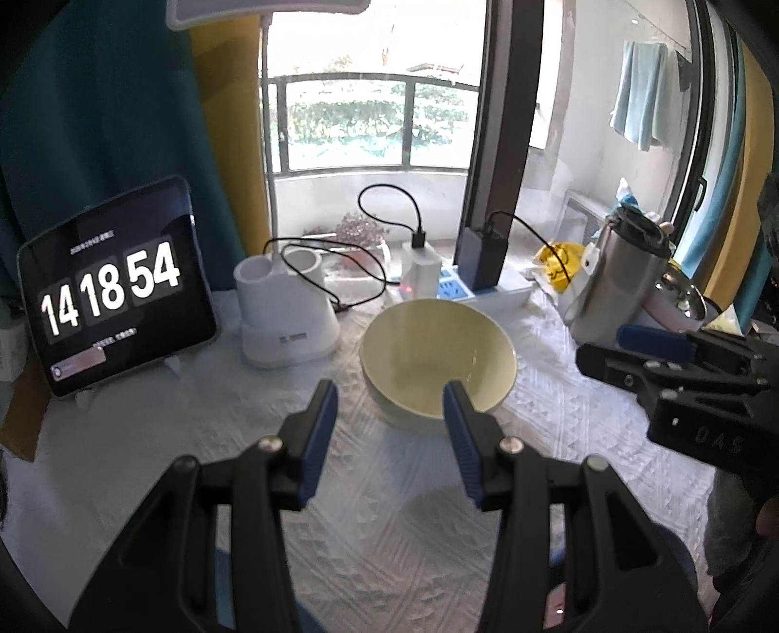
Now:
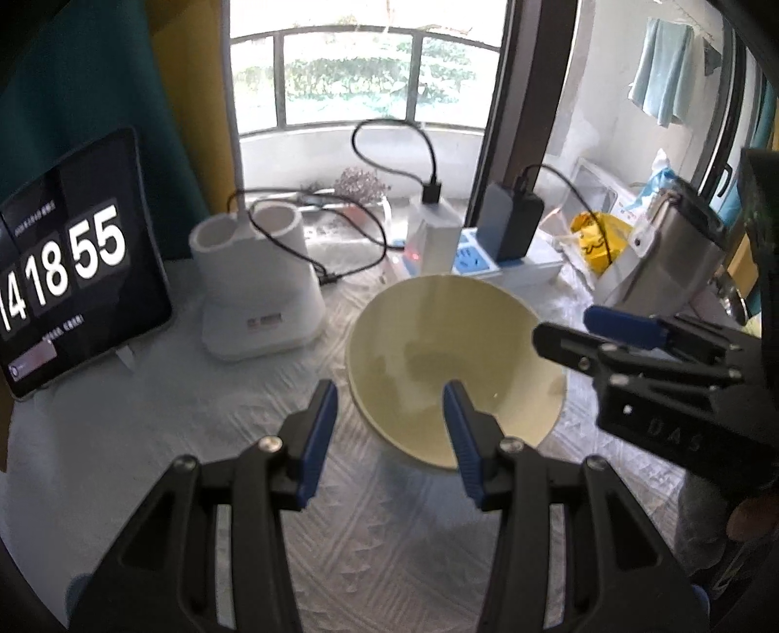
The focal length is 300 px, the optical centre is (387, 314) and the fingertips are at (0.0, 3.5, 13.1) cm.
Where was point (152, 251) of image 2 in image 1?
[202, 281]
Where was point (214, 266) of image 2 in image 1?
[253, 295]
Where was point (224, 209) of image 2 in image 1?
[261, 250]
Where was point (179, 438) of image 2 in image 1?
[223, 426]
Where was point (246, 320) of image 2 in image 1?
[279, 337]
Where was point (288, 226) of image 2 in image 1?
[312, 266]
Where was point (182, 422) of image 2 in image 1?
[226, 413]
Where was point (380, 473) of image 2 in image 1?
[385, 445]
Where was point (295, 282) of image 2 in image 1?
[317, 309]
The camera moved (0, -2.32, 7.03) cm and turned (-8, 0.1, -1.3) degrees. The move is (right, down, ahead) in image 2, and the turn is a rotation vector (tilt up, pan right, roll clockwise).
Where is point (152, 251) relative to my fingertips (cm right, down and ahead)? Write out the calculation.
Match in image 1: (202, 281)
Lens distortion: too large to triangulate
Depth ~ 17.5 cm
Right of the camera ~ -18.2 cm
Down from the camera ~ -4.8 cm
Offset = (right, down, depth) - fingertips = (-18.2, -4.8, 17.5) - (0.0, 3.5, 13.1) = (-18.2, -8.3, 4.4) cm
Is that point where the fingertips would close? no
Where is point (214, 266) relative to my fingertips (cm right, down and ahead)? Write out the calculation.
Match in image 1: (253, 295)
Lens distortion: too large to triangulate
Depth ~ 18.6 cm
Right of the camera ~ -12.3 cm
Down from the camera ~ -3.4 cm
Offset = (right, down, depth) - fingertips = (-12.3, -3.4, 18.6) - (0.0, 3.5, 13.1) = (-12.3, -6.9, 5.5) cm
Is that point where the fingertips would close? no
